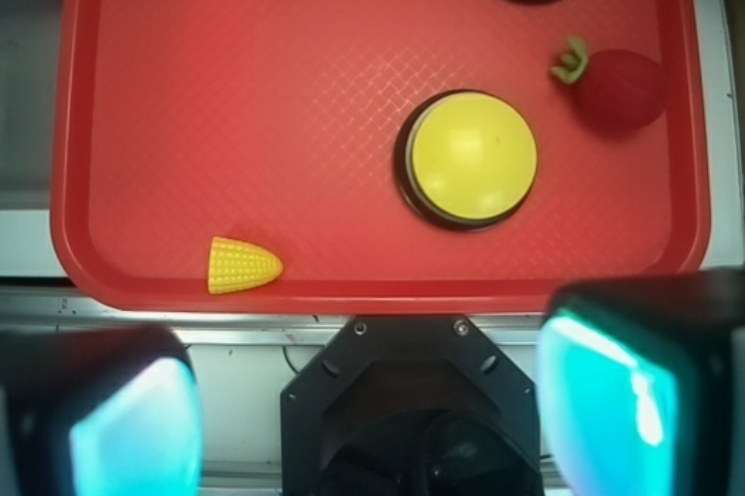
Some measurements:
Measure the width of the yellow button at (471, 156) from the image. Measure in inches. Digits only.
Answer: 2.8
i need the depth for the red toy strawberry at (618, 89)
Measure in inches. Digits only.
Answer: 10.1
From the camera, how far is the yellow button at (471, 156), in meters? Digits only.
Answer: 0.256
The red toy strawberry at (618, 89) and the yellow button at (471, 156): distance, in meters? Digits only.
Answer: 0.092
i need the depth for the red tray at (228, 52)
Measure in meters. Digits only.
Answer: 0.292
